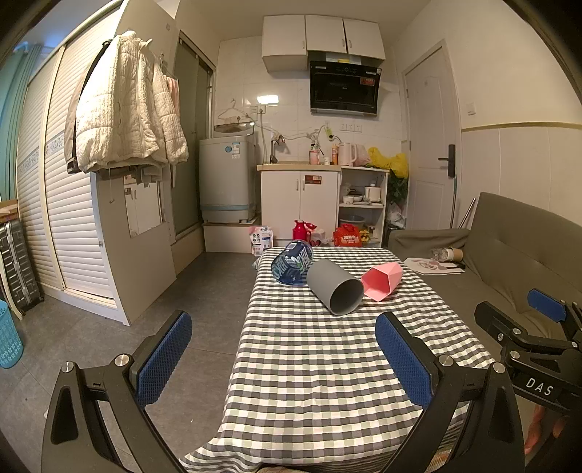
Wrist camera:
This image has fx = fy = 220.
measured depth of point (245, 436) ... 16.5 cm.
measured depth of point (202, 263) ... 183.0 cm.
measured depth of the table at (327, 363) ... 26.6 cm.
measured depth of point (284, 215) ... 205.0 cm.
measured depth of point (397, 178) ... 195.3 cm.
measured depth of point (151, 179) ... 113.9 cm.
